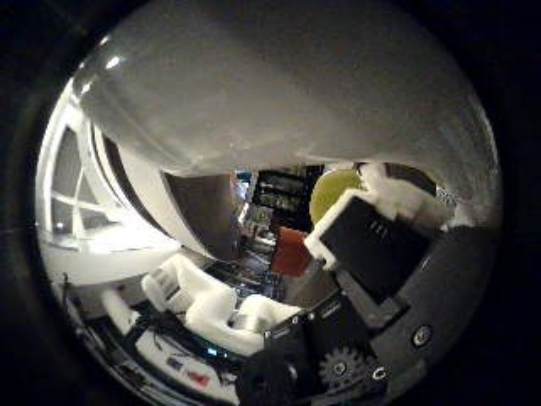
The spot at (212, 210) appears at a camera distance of 9 ft.
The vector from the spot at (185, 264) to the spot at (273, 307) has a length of 1 ft.
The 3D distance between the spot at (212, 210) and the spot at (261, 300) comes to 9 ft.
